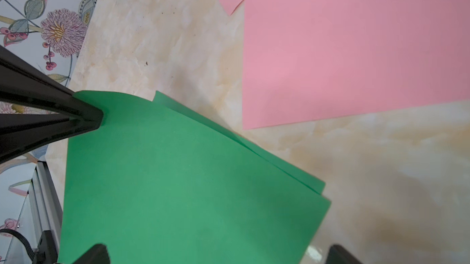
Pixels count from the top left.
Should the end effector go left or right so it's aligned with the pink paper near (383, 24)?

right

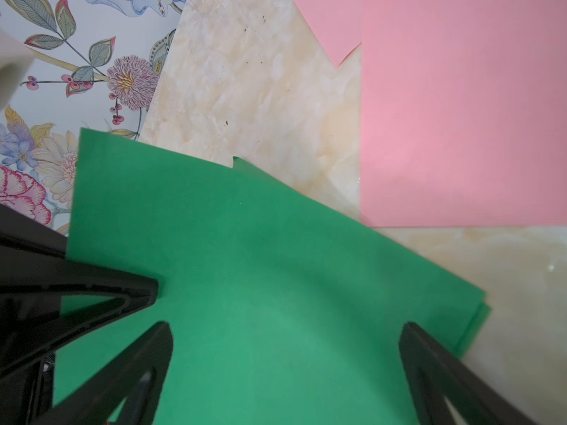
Should the end effector go left or right so it's aligned with the pink paper near (332, 16)?

right

